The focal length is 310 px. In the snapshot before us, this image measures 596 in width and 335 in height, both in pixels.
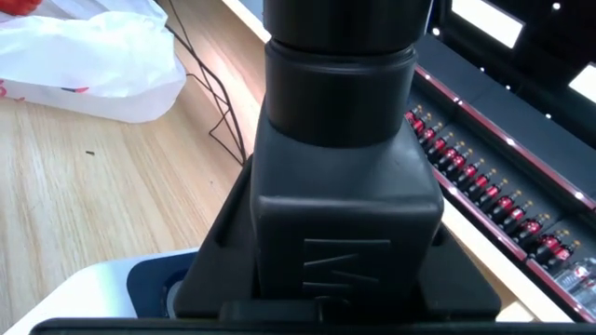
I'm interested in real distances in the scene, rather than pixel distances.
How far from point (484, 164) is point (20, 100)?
1.83 m

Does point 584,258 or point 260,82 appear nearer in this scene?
point 260,82

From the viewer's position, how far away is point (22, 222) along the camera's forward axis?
155 millimetres

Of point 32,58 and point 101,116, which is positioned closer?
point 32,58

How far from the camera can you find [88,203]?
0.20 metres

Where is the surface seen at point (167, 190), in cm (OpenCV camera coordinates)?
(-11.4, 2.2, 27.1)

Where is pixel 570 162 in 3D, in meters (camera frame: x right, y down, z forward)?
(1.406, -0.018, 1.533)

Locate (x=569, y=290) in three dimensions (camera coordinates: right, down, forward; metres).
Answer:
(1.211, 0.552, 1.326)

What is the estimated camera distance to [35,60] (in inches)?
7.13

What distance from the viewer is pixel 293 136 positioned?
0.06 meters

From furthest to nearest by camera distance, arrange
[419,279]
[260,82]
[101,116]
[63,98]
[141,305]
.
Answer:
[260,82]
[101,116]
[63,98]
[141,305]
[419,279]

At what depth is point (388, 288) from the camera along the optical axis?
65 mm

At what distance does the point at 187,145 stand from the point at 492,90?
1942 mm

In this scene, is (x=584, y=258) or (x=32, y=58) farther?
(x=584, y=258)

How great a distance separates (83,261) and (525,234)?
1.79 meters

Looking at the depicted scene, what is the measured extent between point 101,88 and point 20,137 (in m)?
0.06

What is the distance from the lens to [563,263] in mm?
1363

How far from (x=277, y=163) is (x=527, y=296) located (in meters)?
0.30

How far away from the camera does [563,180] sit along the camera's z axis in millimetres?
1379

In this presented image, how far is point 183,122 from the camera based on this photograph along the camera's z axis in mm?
419

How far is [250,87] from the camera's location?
0.57 metres

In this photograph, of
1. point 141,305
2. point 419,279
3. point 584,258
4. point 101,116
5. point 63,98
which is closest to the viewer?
point 419,279
